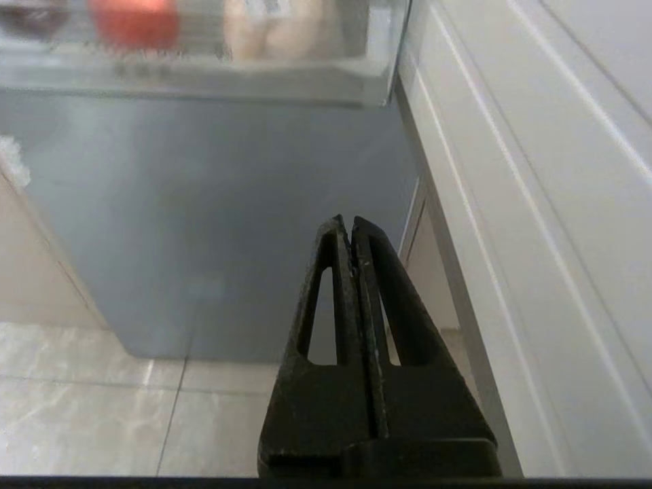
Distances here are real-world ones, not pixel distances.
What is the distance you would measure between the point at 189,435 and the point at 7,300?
0.573 meters

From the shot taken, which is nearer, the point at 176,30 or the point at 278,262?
the point at 176,30

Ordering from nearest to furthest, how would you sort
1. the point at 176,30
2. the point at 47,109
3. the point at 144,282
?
the point at 176,30 → the point at 47,109 → the point at 144,282

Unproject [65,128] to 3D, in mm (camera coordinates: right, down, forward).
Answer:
(-363, -162, 598)

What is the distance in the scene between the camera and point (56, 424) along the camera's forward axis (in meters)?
0.994

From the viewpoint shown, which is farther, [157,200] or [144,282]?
[144,282]

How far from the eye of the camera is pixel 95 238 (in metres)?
0.768

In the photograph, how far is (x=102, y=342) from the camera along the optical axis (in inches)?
44.85

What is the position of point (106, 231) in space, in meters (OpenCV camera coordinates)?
(-0.384, -0.022, 0.755)

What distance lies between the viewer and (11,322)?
1.150 metres

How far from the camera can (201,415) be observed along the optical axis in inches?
40.38

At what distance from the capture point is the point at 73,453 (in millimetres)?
958

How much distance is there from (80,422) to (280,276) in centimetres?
62.4

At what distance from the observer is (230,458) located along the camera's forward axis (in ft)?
3.159

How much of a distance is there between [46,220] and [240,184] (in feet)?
1.166

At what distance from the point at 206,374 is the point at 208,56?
2.895 feet

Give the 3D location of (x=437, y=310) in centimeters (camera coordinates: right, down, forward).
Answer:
(25.9, 15.4, 102.9)

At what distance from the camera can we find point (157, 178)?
2.178 feet

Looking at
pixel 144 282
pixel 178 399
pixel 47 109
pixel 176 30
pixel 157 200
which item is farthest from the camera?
pixel 178 399

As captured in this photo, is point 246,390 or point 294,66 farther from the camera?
point 246,390

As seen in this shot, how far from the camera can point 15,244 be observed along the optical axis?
0.913m

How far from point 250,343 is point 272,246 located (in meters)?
0.374

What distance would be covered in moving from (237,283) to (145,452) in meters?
0.467
